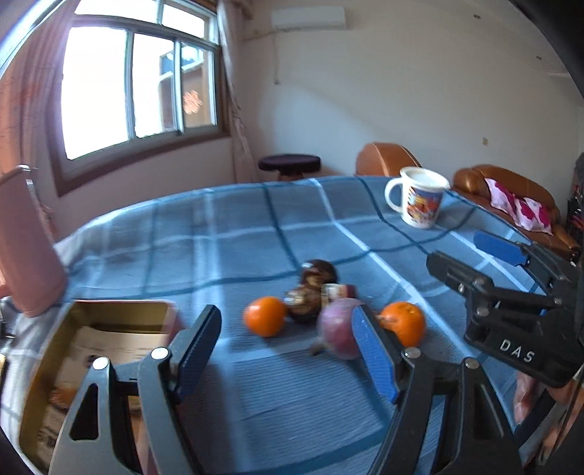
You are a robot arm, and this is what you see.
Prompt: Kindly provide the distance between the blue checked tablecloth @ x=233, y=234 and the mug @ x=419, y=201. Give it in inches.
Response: 13 in.

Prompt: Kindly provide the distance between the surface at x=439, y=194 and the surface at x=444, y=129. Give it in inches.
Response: 94 in.

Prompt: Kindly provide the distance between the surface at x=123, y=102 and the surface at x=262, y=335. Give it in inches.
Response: 62 in.

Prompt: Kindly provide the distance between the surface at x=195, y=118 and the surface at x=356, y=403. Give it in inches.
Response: 87 in.

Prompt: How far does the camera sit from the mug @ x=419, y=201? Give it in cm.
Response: 34 cm.

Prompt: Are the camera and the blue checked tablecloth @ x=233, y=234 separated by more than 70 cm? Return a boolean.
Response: False

